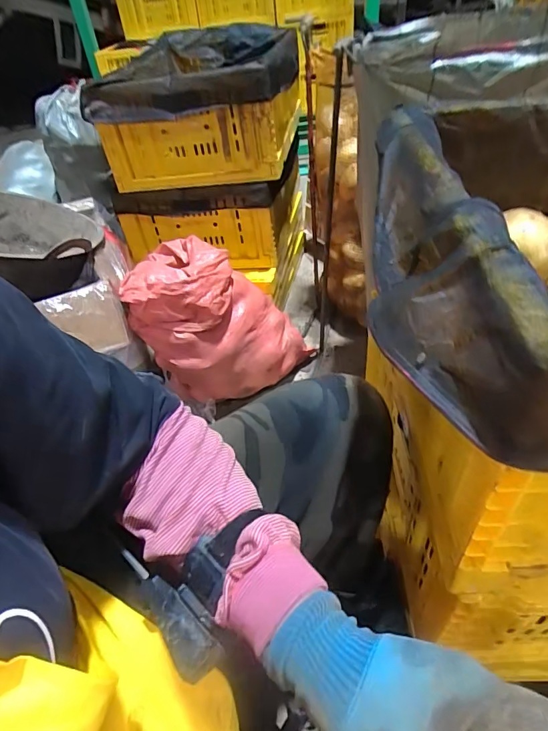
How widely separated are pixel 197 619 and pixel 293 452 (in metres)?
0.144

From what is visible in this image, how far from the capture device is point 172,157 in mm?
1046

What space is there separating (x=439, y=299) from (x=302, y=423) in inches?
7.19

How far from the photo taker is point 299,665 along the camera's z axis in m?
0.240

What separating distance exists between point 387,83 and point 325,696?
0.722m

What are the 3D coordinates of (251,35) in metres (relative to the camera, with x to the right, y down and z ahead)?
(-0.069, -1.023, 1.343)

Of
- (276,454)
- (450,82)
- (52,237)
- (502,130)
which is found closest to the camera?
(276,454)

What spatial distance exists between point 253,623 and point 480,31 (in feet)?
2.572

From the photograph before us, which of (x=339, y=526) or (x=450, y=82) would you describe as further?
(x=450, y=82)

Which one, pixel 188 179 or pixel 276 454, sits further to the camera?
pixel 188 179

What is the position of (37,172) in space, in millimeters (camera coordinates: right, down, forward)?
(-795, -649, 1456)

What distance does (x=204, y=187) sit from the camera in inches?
41.92

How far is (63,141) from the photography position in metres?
1.248

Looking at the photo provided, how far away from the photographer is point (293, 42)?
122.1 centimetres

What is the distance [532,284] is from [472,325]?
0.032m

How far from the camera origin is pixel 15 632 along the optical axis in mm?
202

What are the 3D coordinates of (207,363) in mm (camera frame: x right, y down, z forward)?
(-143, -4, 931)

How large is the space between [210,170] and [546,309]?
39.33 inches

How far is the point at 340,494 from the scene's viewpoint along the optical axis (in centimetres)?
38.5

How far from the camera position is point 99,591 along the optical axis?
364 mm

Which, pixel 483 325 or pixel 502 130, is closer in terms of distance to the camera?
pixel 483 325

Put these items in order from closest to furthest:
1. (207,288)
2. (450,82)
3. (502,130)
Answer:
(502,130) → (450,82) → (207,288)

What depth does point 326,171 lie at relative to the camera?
1027 mm
